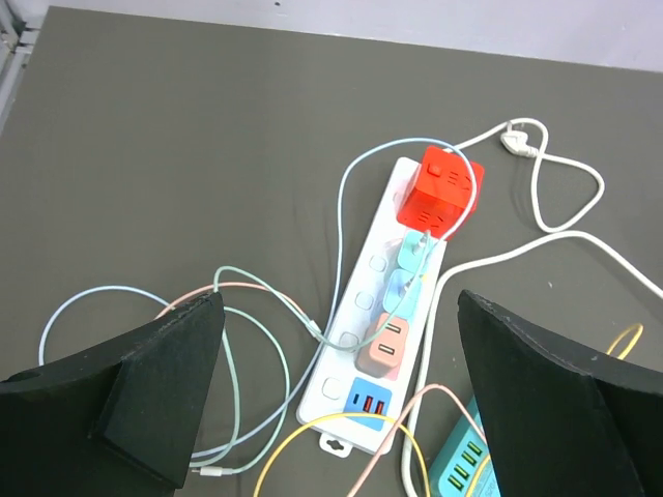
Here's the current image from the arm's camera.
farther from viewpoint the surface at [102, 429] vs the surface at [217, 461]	The surface at [217, 461].
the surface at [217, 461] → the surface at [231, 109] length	38 centimetres.
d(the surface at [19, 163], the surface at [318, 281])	33 centimetres.
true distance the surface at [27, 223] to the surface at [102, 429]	39 centimetres.
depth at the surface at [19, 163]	40 centimetres.
